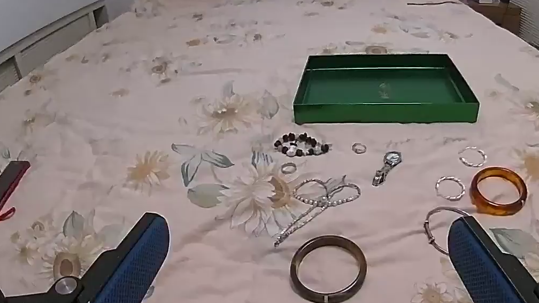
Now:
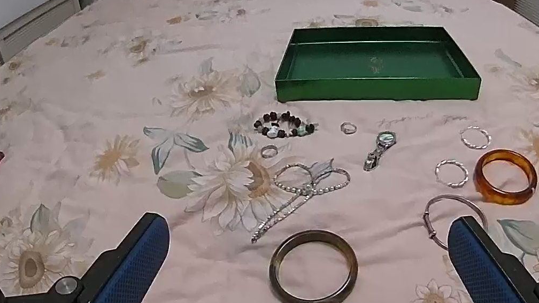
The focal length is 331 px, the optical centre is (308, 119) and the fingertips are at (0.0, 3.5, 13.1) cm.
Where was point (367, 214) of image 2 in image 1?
[375, 222]
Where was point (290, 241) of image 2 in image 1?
[308, 245]
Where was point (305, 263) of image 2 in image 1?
[321, 264]
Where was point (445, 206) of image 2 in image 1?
[443, 216]
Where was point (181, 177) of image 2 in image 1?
[210, 189]
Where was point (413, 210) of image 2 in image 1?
[415, 219]
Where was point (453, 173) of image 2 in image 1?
[451, 188]
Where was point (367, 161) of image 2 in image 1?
[375, 177]
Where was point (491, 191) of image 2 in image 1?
[484, 203]
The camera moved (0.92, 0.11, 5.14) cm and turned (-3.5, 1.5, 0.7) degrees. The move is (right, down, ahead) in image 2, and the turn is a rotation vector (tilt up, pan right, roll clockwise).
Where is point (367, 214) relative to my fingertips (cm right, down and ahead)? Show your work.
Same point in image 1: (375, 222)
Lens distortion: too large to triangulate
Estimated depth: about 30.4 cm
Right of the camera: about 5.6 cm
Down from the camera: about 9.1 cm
Offset = (right, down, depth) - fingertips = (5.6, 9.1, 30.4) - (0.0, 3.5, 13.1) = (5.6, 5.6, 17.3) cm
Is that point where the fingertips would close? no
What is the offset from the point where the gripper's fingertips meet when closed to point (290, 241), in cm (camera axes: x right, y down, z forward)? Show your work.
Same point in image 1: (308, 245)
Lens distortion: too large to triangulate
Estimated depth: about 28.3 cm
Right of the camera: about -1.7 cm
Down from the camera: about 11.0 cm
Offset = (right, down, depth) - fingertips = (-1.7, 11.0, 28.3) - (0.0, 3.5, 13.1) = (-1.7, 7.5, 15.2) cm
Is that point where the fingertips would close? no
